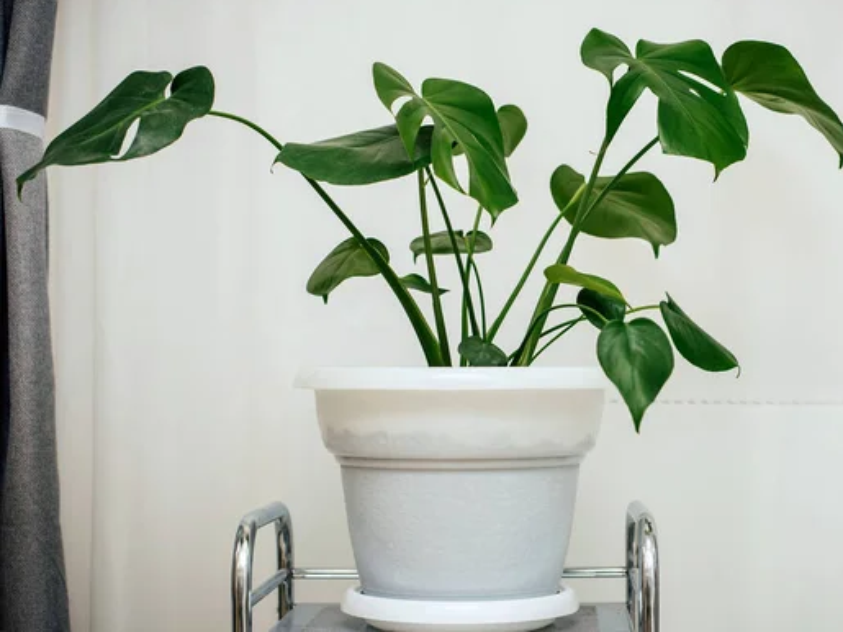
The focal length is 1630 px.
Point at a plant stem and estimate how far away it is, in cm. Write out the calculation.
Pixel: (369, 248)
Endpoints: (215, 110), (441, 362)
Span in the image = sqrt((441 - 215)^2 + (362 - 110)^2) = 338 px
Actual span ≈ 31.4 cm
Depth = focal length * actual span / span in the image = 1630 * 31.4 / 338 = 151.4 cm
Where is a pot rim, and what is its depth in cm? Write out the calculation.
Pixel: (447, 377)
Endpoints: (293, 383), (604, 377)
Span in the image = sqrt((604 - 293)^2 + (383 - 377)^2) = 311 px
Actual span ≈ 26.6 cm
Depth = focal length * actual span / span in the image = 1630 * 26.6 / 311 = 139.4 cm
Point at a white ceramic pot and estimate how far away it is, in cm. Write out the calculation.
Pixel: (459, 474)
Endpoints: (324, 444), (573, 487)
Span in the image = sqrt((573 - 324)^2 + (487 - 444)^2) = 253 px
Actual span ≈ 22.0 cm
Depth = focal length * actual span / span in the image = 1630 * 22.0 / 253 = 141.7 cm
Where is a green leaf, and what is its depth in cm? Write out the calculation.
Pixel: (128, 112)
Endpoints: (17, 179), (213, 79)
Span in the image = sqrt((213 - 17)^2 + (179 - 79)^2) = 220 px
Actual span ≈ 18.5 cm
Depth = focal length * actual span / span in the image = 1630 * 18.5 / 220 = 137.1 cm
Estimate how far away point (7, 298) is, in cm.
168.6
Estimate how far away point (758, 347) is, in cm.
188.6
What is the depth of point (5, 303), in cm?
169.3
